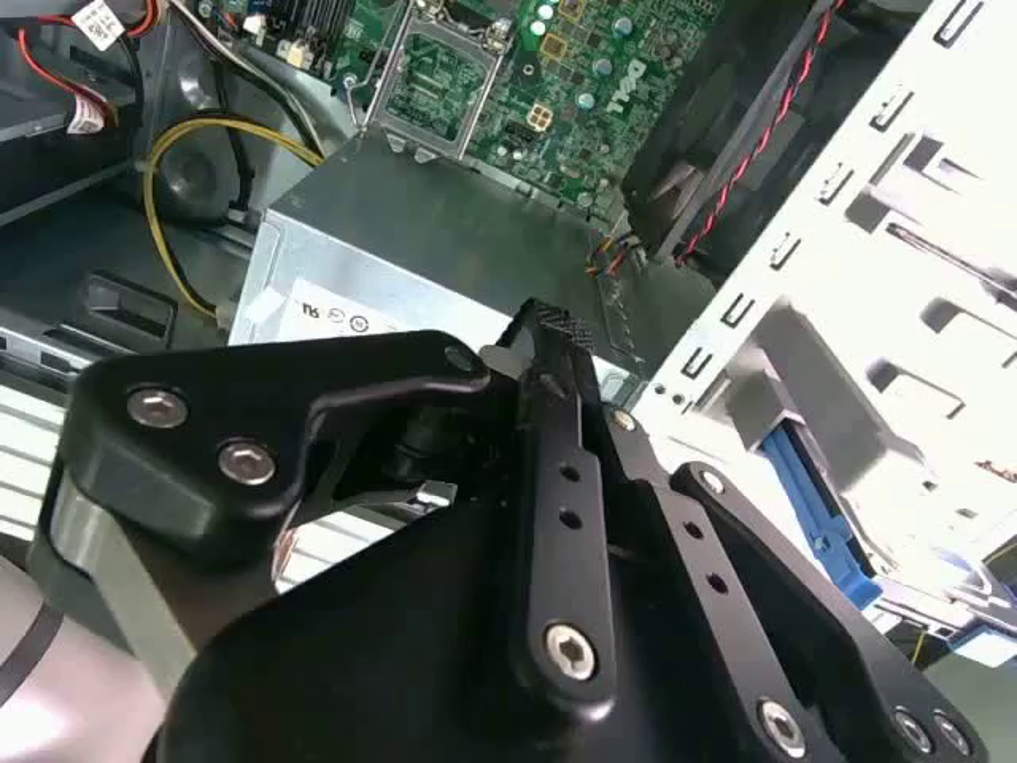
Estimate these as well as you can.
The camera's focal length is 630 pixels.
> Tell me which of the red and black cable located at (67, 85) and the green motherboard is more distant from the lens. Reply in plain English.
It's the green motherboard.
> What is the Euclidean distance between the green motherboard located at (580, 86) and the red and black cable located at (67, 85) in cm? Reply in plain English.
They're about 22.4cm apart.
